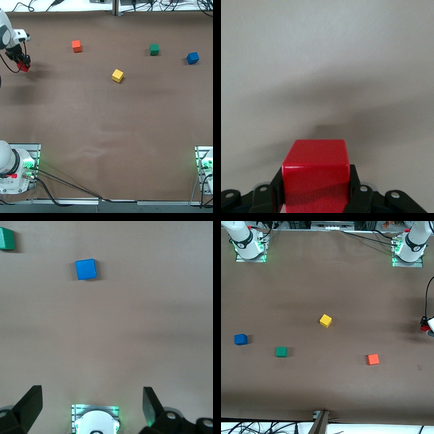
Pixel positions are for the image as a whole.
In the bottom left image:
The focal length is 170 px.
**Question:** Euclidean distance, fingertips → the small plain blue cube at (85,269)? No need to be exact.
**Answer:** 15 inches.

